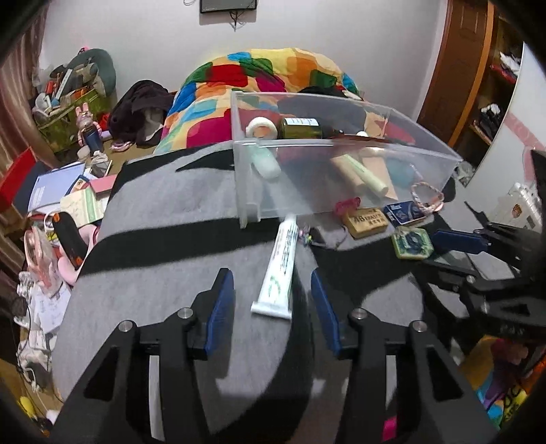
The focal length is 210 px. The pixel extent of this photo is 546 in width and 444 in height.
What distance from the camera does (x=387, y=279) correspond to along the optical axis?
142mm

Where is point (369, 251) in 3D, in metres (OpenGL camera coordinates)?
(0.080, -0.026, -0.161)

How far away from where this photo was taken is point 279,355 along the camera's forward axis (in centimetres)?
10.5

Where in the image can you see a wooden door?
(471,68)

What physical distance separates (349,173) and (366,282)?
0.09 meters

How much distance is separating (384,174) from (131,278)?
0.738ft

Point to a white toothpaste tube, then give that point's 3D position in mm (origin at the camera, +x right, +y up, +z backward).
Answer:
[278,270], at (3, -32, -133)

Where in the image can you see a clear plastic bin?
[341, 178]

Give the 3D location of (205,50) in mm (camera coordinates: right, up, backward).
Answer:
(-520, 1293, -1148)

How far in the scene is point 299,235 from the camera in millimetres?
169

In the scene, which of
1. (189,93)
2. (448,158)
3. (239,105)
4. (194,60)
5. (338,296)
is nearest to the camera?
(338,296)

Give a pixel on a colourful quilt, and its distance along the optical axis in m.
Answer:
[259,79], 0.679 m

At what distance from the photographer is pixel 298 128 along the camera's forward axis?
0.24m

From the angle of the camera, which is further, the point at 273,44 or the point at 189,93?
the point at 273,44

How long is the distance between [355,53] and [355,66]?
5.27 inches

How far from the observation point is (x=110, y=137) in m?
0.78

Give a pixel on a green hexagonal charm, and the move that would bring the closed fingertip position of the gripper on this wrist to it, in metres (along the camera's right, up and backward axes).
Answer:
[411, 243], offset (0.119, 0.015, -0.020)

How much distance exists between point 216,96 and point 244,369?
719 mm

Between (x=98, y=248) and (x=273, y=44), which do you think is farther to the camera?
(x=273, y=44)

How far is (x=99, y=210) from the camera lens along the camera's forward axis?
17.88 inches

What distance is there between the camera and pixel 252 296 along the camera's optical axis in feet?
0.43

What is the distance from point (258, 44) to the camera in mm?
1200
